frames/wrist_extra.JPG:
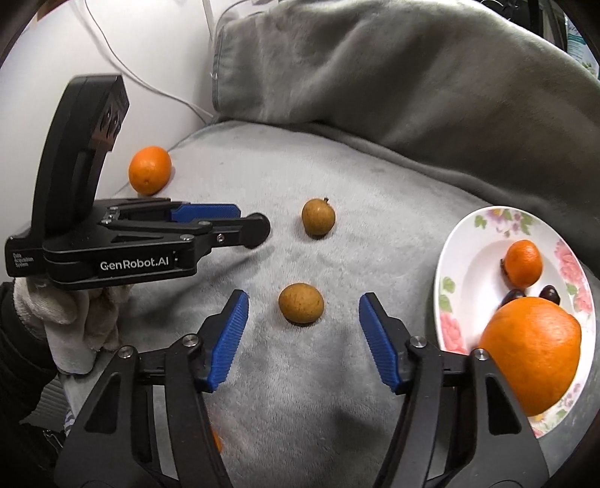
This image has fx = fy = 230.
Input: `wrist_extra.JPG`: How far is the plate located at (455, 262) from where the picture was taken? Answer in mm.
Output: Roughly 124 mm from the viewpoint.
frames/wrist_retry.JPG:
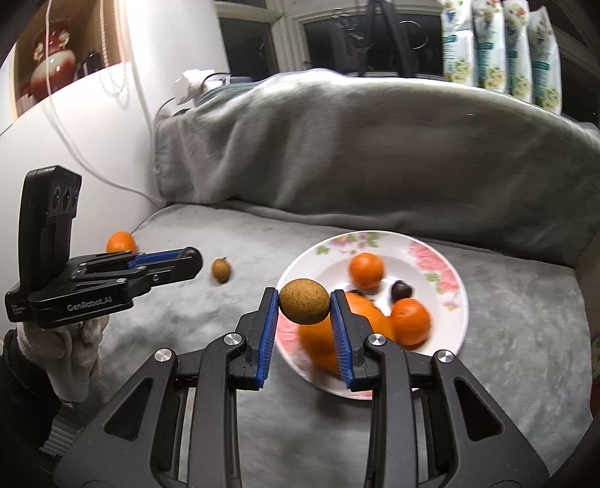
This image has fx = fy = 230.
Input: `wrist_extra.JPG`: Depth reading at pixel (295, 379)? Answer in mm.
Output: I'd say 115 mm.
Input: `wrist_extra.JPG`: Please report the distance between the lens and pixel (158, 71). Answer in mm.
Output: Estimated at 254 mm.
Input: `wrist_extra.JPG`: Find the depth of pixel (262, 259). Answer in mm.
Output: Depth: 175 mm.
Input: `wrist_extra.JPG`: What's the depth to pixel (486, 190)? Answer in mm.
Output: 187 mm from the camera.
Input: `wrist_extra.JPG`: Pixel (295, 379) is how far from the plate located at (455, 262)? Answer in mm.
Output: Estimated: 122 mm.
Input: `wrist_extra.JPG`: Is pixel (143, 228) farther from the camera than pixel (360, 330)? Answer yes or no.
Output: No.
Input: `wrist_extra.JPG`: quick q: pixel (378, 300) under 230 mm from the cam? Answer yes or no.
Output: Yes.
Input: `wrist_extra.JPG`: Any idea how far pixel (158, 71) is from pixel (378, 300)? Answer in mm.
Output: Best guess: 437 mm.
